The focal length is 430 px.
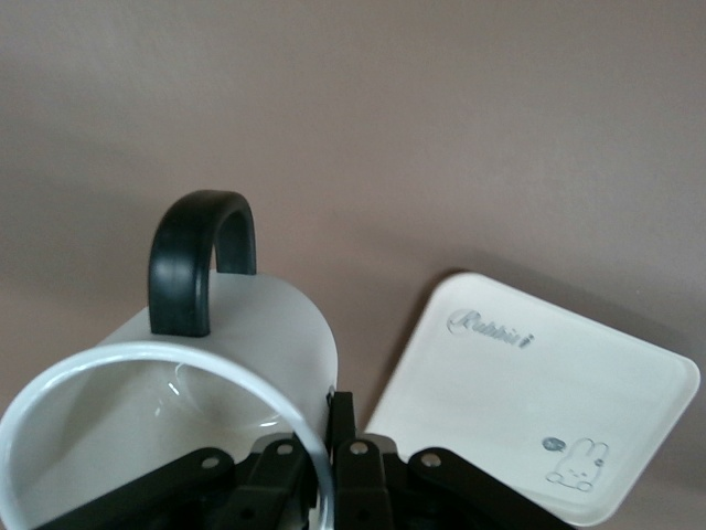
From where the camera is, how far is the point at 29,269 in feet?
1.140

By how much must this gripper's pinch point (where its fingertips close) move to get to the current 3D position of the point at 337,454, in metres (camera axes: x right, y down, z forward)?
(0.005, -0.011, -0.047)

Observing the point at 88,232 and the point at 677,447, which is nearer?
the point at 88,232

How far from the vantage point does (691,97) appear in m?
0.361

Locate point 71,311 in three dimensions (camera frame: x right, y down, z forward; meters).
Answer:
(-0.243, 0.036, 0.361)

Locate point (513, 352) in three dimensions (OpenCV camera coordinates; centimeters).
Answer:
(15.1, 8.0, 41.0)

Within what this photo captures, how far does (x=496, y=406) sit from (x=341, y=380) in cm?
15.9

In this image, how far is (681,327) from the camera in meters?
0.425

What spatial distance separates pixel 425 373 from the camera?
16.04 inches

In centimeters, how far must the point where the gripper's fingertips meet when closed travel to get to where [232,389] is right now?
5.2

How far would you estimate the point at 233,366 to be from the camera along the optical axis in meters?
0.104

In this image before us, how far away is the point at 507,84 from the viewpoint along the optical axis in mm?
343

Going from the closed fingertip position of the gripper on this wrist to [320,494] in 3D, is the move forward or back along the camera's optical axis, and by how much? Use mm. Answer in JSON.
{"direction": "back", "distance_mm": 42}

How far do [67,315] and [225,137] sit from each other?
20.4cm

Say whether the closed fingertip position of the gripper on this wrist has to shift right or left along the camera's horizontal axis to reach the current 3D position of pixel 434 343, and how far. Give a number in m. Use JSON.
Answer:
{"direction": "right", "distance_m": 0.083}

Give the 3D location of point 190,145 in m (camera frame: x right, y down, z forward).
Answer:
(-0.130, -0.097, 0.333)

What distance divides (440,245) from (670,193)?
21.6 cm

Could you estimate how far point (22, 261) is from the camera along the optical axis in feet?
1.132

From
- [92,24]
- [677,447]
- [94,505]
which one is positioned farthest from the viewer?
[677,447]

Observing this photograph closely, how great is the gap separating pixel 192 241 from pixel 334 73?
0.868 ft

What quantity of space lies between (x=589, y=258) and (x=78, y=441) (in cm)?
40.5

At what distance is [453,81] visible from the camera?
339 mm

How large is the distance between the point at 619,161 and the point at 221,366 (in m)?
0.393

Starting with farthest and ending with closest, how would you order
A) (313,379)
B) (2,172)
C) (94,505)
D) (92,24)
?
(2,172), (92,24), (313,379), (94,505)

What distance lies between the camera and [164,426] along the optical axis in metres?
0.178

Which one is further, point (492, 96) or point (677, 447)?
point (677, 447)

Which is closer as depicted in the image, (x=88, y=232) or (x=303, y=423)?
(x=303, y=423)
